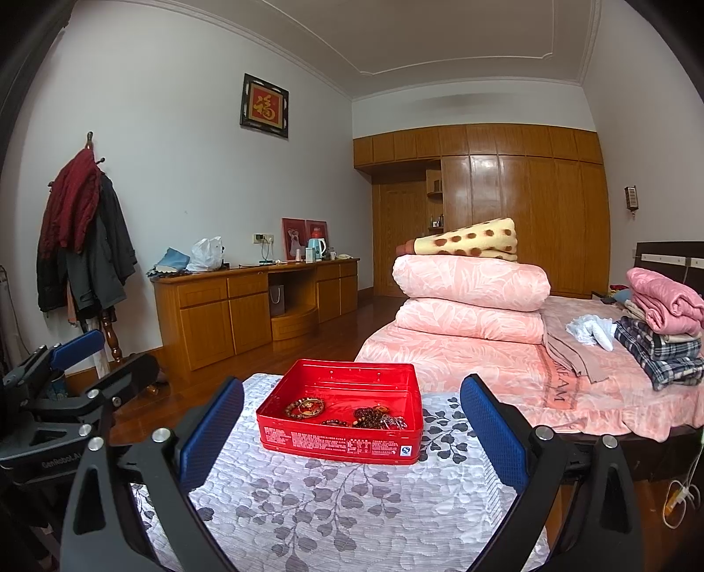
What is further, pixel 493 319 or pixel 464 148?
pixel 464 148

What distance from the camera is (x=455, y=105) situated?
2883 mm

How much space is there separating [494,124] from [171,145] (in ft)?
11.997

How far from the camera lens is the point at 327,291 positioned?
2723 millimetres

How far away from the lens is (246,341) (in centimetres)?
187.5

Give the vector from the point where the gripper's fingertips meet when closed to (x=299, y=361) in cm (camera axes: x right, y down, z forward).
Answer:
(-11.4, 9.7, 43.8)

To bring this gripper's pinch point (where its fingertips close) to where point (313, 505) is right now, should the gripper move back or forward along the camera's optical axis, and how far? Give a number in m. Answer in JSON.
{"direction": "forward", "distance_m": 0.135}

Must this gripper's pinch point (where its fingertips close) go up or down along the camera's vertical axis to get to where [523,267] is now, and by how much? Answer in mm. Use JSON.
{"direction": "up", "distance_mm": 162}

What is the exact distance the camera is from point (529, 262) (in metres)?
2.814

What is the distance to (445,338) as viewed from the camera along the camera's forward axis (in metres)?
1.015

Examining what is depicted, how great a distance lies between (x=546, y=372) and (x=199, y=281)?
1.825 metres

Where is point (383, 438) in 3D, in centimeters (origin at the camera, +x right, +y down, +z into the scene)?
(4.2, 18.9, 33.2)

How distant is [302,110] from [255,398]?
3398mm

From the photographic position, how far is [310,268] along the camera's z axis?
2491 mm

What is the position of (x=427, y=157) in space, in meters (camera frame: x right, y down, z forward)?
(1.034, -1.950, 3.240)

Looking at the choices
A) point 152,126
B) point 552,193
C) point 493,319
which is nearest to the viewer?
point 493,319

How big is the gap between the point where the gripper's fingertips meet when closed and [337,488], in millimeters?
272

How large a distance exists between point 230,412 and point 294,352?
1996 millimetres

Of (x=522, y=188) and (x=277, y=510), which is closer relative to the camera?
(x=277, y=510)

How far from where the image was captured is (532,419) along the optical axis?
662 millimetres

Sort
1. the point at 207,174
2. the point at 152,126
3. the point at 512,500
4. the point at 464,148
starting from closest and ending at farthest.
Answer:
the point at 512,500, the point at 152,126, the point at 207,174, the point at 464,148

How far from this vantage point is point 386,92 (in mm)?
3313

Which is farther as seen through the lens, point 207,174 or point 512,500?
point 207,174

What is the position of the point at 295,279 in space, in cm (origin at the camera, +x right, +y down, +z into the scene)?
(-55.4, -19.6, 259.5)

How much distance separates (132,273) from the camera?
51.51 inches

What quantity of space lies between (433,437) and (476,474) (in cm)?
10.9

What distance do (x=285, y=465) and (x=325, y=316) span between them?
2.414m
